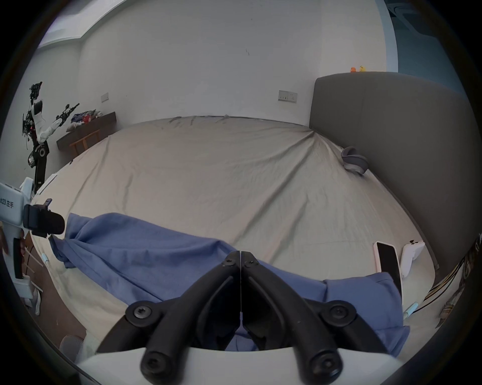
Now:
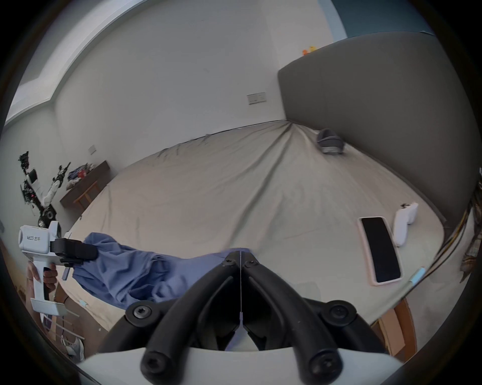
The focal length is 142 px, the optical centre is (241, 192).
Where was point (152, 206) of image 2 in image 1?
[153, 166]
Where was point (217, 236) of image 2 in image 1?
[228, 221]
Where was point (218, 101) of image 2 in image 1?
[249, 86]
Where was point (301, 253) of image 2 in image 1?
[323, 263]
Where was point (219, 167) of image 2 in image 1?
[237, 148]
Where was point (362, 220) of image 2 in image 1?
[377, 245]
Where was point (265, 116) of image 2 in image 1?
[289, 117]
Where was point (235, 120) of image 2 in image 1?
[259, 110]
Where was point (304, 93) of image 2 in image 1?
[338, 107]
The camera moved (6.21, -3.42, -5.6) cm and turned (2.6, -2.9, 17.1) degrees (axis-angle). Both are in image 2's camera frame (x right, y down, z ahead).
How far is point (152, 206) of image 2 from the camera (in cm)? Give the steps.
In image 1: (153, 166)
Lens distortion: too large to triangulate
Depth by eye ≈ 49.3 cm
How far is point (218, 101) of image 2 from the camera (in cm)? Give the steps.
In image 1: (249, 86)
Lens distortion: too large to triangulate
Depth by eye ≈ 116.7 cm
